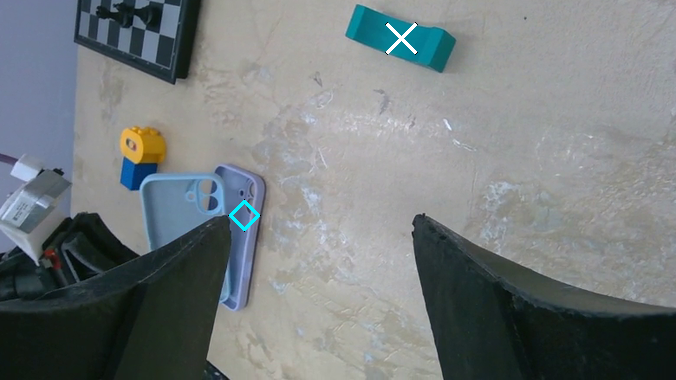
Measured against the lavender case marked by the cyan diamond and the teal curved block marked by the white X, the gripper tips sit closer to the teal curved block.
